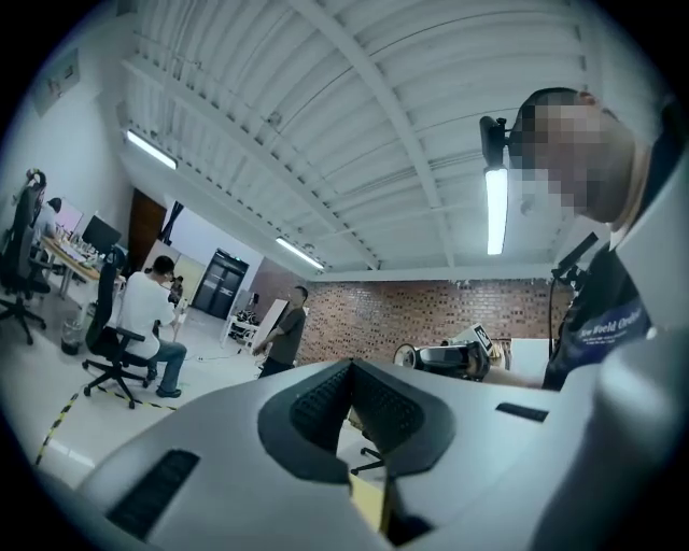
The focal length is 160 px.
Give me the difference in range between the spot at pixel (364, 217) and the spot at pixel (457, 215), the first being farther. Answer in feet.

2.0

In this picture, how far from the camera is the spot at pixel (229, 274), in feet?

20.6

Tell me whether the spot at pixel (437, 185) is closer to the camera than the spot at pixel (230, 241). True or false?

True.

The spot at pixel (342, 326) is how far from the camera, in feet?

11.0

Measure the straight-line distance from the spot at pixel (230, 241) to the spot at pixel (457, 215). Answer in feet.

24.9

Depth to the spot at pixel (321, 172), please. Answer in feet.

5.9

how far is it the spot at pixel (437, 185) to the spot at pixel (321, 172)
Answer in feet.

4.5

